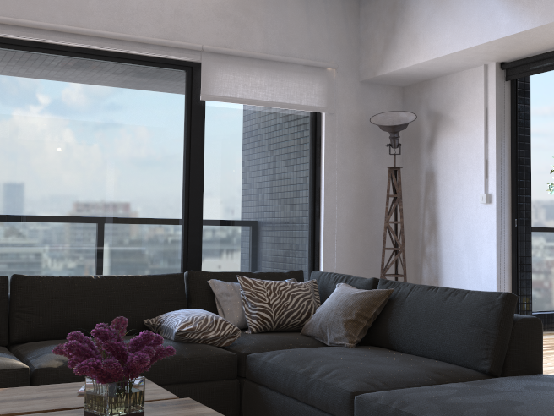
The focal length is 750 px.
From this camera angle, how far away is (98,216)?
467 centimetres

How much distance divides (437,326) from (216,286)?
1401 millimetres

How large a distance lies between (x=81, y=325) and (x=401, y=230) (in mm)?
2335

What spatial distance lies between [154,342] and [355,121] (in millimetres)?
3429

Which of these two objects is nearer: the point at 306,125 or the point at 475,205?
the point at 475,205

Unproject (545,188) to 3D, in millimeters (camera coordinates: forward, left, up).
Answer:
(41381, -14916, 1059)

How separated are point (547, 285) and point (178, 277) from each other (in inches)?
194

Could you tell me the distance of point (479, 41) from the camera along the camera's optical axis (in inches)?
171

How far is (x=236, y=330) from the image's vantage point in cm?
385

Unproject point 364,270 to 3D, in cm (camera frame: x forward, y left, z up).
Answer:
(547, -64, -45)

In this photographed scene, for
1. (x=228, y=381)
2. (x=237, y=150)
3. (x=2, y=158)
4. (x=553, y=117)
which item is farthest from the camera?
(x=553, y=117)

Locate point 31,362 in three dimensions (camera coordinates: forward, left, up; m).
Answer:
(3.37, 1.09, -0.68)

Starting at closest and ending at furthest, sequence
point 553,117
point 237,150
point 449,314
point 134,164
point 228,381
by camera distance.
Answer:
point 449,314 → point 228,381 → point 134,164 → point 237,150 → point 553,117

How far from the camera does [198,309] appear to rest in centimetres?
401

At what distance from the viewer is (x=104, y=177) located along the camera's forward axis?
4690 mm

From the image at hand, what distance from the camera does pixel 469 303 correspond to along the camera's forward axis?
3.32m

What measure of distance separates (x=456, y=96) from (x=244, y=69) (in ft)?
4.82

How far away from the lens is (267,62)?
5.13 meters

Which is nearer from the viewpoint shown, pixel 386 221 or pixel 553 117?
pixel 386 221

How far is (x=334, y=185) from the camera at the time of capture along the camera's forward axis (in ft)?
17.6

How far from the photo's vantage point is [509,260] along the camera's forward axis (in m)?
4.80

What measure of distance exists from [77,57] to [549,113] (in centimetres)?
4058
